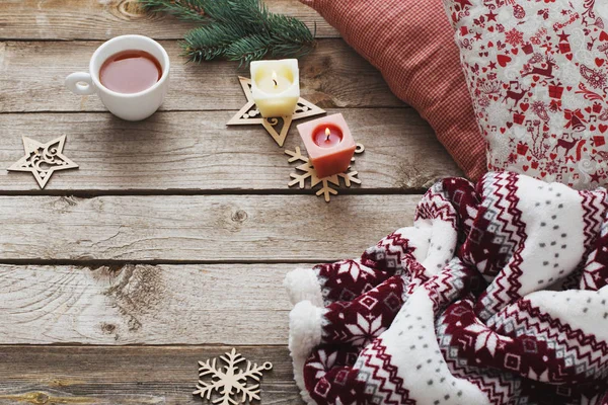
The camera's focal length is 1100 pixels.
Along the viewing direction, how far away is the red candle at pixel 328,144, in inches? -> 44.6 inches
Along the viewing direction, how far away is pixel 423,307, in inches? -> 39.7 inches
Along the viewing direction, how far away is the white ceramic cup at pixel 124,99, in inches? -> 45.0 inches
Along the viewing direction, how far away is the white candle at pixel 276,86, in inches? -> 46.0 inches
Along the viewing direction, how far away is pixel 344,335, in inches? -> 40.2 inches
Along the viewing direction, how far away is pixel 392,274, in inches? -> 42.4 inches
